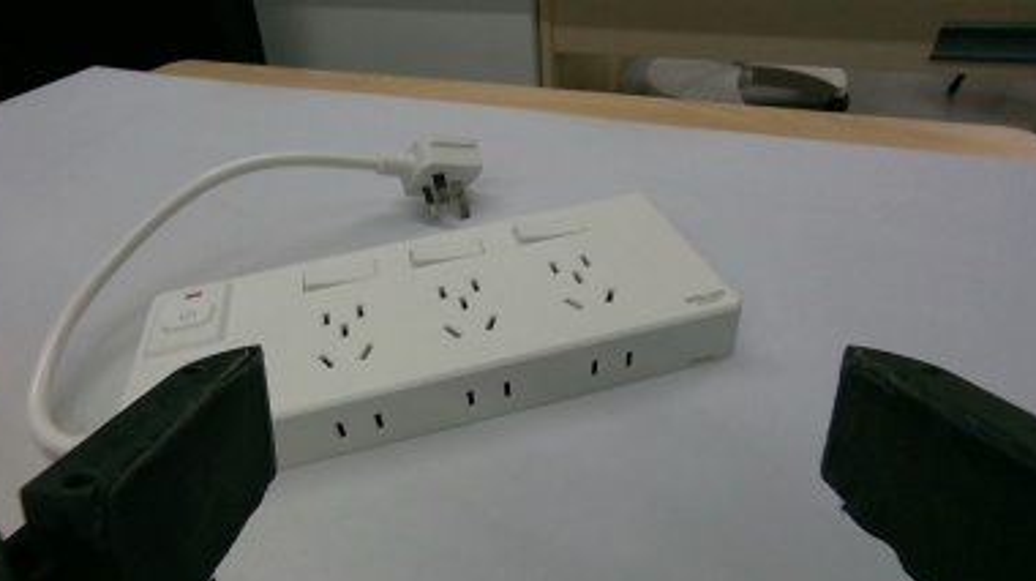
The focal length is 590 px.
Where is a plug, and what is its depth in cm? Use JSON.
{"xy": [443, 170], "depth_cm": 29.6}
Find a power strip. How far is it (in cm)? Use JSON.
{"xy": [426, 334], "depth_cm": 20.5}
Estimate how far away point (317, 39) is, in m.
1.697
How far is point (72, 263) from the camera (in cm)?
31.4
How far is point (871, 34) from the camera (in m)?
1.176
